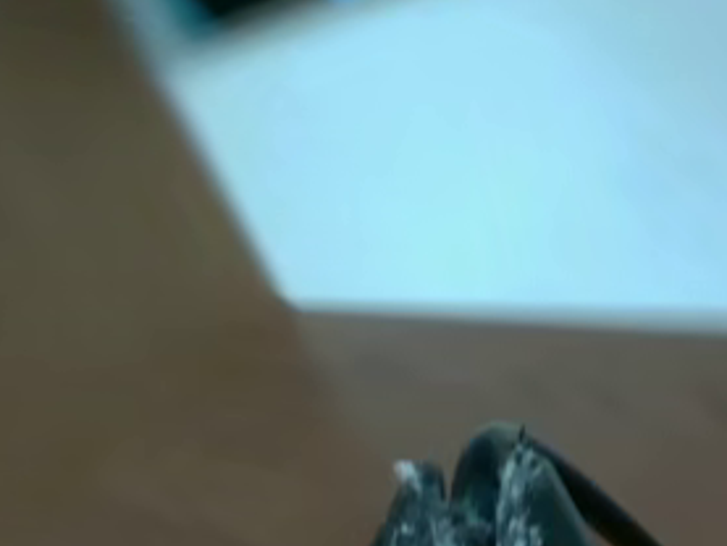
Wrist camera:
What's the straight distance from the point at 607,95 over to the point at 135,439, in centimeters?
68.1 cm
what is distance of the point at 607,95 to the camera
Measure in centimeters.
69.1 cm
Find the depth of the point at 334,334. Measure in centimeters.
106.4 cm
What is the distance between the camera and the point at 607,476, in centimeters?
62.3 cm
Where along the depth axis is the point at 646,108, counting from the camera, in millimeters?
670 mm
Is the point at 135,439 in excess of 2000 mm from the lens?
no
